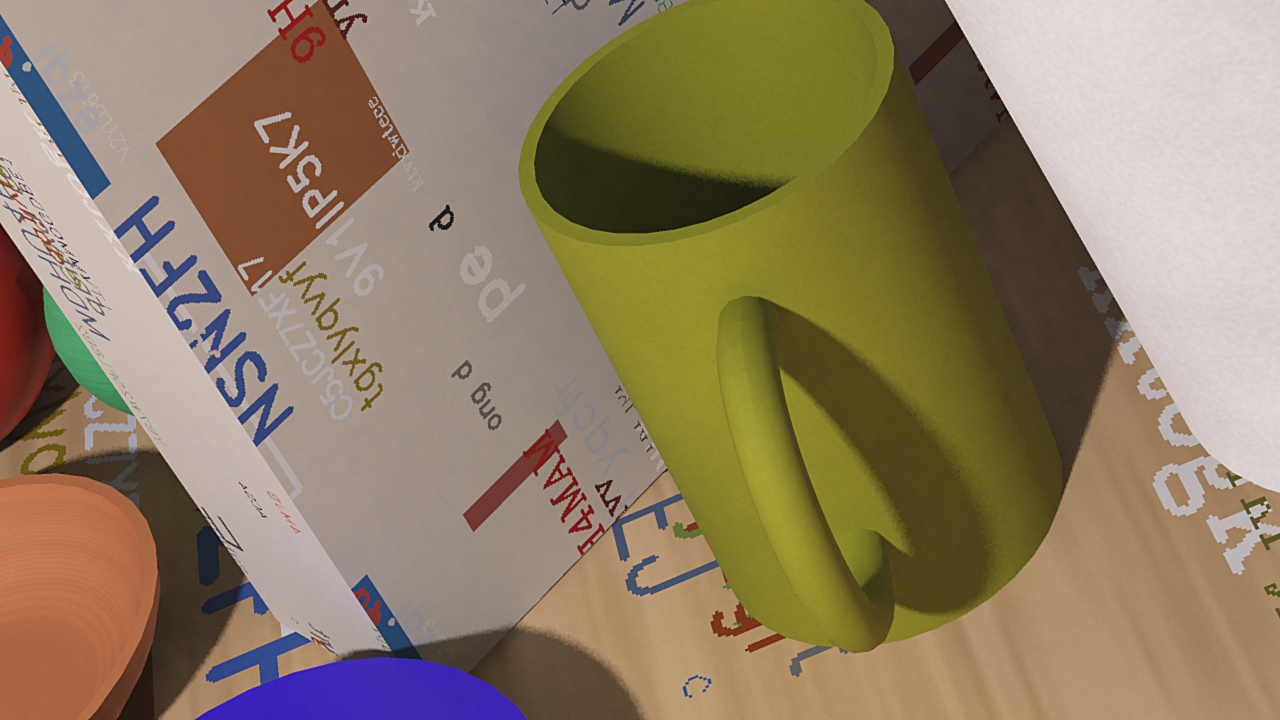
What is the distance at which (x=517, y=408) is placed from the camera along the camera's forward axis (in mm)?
535

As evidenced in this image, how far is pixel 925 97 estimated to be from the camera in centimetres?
59.0

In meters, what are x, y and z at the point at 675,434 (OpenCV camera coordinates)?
(0.006, 0.013, 0.488)

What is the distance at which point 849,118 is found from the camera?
505 mm

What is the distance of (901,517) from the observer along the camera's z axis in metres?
0.490

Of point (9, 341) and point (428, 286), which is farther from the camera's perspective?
point (9, 341)

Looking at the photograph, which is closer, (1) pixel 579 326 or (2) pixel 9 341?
(1) pixel 579 326

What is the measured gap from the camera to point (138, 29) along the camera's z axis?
45.6 cm

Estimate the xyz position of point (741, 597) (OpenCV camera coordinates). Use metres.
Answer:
(0.019, 0.045, 0.525)

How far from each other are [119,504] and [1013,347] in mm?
201

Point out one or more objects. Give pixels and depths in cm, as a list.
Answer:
- mug (800, 304): 45.8 cm

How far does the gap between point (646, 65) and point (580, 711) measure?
0.124 meters

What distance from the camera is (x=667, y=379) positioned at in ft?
1.558

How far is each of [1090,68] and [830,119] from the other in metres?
0.234

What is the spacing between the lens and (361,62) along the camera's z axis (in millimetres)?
488

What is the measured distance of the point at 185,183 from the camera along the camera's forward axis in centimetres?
47.0

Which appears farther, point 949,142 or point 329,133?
point 949,142

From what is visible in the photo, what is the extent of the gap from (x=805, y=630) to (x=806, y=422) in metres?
0.057
